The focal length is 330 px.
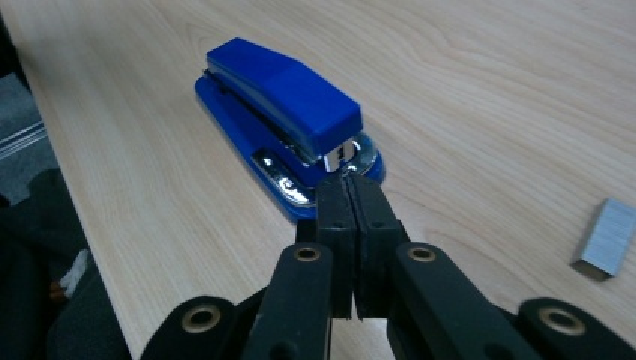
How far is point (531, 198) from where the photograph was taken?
15.5cm

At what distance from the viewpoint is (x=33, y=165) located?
3.515 ft

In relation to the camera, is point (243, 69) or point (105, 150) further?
point (105, 150)

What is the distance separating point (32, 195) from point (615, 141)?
430mm

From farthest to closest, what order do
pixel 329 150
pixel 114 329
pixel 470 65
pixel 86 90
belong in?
pixel 86 90 → pixel 470 65 → pixel 114 329 → pixel 329 150

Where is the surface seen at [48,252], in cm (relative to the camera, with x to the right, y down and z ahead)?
(-20.4, 5.5, 24.5)

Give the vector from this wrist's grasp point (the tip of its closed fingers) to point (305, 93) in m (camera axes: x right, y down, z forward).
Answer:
(-0.014, -0.041, 0.019)

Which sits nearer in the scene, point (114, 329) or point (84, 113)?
point (114, 329)

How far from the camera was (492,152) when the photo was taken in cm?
17.2

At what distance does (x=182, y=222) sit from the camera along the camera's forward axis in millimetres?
168

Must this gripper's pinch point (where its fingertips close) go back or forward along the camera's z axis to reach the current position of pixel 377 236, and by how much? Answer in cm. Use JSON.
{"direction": "back", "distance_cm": 5.1}

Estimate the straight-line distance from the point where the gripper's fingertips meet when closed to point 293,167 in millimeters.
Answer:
56

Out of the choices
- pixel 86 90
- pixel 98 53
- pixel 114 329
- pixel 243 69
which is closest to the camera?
pixel 243 69

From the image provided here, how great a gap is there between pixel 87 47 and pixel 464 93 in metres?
0.296

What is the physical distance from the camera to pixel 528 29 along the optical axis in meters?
0.225

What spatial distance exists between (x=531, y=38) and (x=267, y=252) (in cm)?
22.4

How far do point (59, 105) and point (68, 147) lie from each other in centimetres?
4.8

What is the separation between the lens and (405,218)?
0.156 meters

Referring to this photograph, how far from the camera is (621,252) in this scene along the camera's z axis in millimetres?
130

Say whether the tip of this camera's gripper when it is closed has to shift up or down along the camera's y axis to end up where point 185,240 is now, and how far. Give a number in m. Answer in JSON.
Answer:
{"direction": "down", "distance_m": 0.024}

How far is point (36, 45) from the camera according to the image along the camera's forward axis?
10.98 inches

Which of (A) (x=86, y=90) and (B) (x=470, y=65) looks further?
(A) (x=86, y=90)

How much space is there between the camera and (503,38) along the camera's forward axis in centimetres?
22.3

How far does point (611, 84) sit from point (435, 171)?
12.3 cm

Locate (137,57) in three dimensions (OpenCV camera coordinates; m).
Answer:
(-0.141, -0.096, 0.254)

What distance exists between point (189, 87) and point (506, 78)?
0.208 metres

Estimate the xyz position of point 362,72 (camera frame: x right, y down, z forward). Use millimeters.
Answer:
(30, -71, 217)
